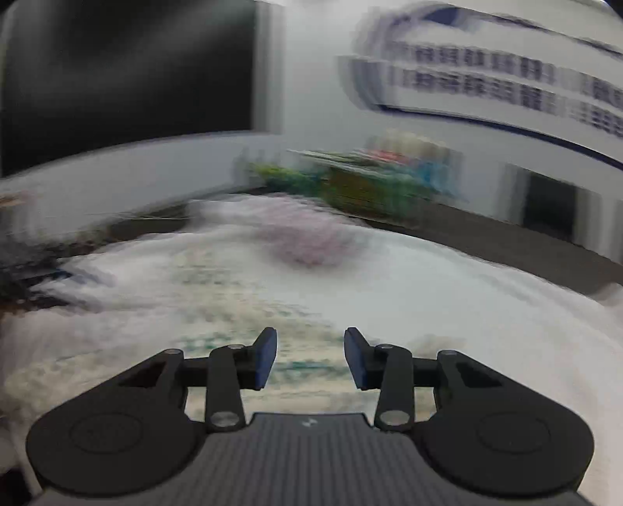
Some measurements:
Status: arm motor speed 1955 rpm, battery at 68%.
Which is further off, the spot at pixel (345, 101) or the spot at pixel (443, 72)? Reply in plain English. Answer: the spot at pixel (345, 101)
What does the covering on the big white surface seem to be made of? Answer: Fabric
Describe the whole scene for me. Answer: A black and grey two-fingered gripper points toward a broad surface covered in white cloth, with a blurry pinkish item lying on it. Behind it are a heap of colourful things, a large dark panel on the left and a white wall with blue markings on the right. Everything beyond the gripper is smeared by motion blur.
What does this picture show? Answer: It shows a motion-blurred view past a dark gripper toward a white cloth-covered surface in a room with white walls.
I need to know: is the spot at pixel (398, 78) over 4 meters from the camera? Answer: No
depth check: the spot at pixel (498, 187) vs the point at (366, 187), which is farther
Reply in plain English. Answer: The spot at pixel (498, 187).
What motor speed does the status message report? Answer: The arm motor speed is 1955 rpm.
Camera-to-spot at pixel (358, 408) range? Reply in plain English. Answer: That's 0.21 meters.
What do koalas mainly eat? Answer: Eucalyptus leaves
